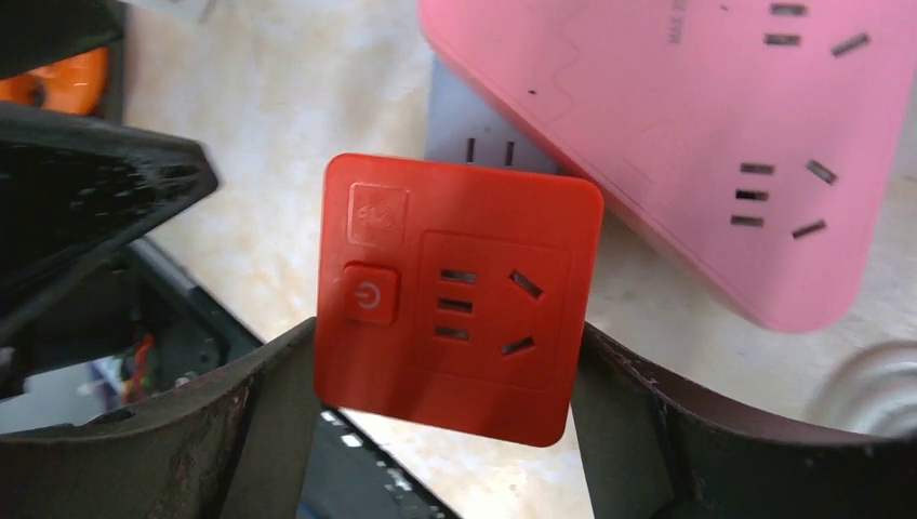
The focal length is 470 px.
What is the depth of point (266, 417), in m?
0.098
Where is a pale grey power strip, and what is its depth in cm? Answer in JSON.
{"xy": [473, 137], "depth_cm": 14.7}
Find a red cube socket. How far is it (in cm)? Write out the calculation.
Position in the image: (460, 243)
Endpoints: (320, 274), (584, 316)
Apparent size = √((584 - 320)² + (316 - 274)²) = 267 px
Real size ≈ 5.9 cm
Distance from the camera = focal length × real size / apparent size = 470 × 5.9 / 267 = 10.4 cm
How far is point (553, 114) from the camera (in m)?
0.120
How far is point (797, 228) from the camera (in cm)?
11.3
